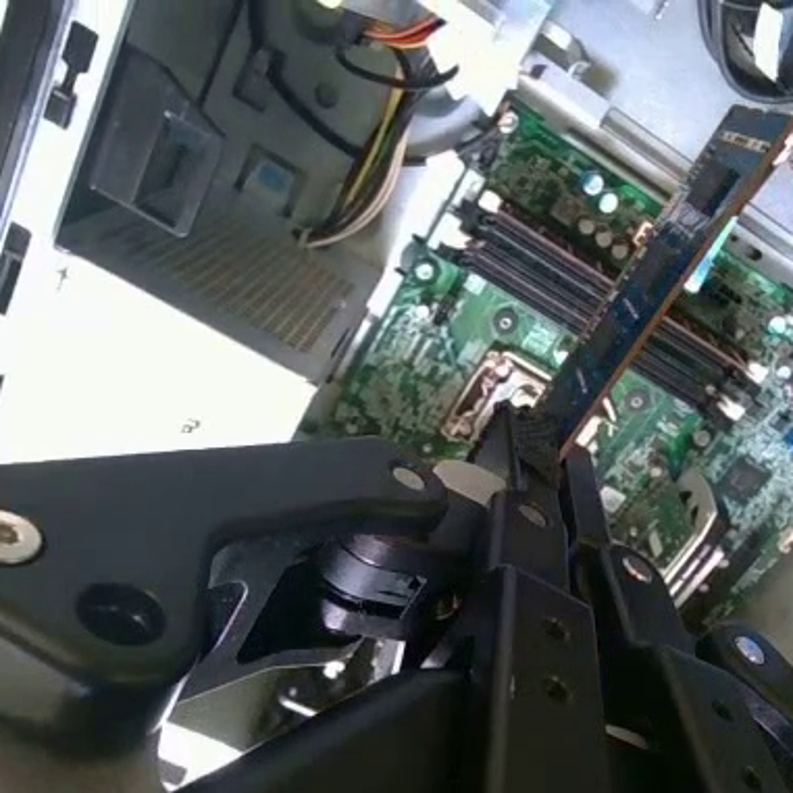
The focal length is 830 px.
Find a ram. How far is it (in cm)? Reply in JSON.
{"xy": [669, 271], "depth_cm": 14.5}
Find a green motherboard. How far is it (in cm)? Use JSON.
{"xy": [471, 354], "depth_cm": 39.2}
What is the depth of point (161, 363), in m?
0.244
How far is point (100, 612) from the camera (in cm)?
6.7
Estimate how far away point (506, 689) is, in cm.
7.8
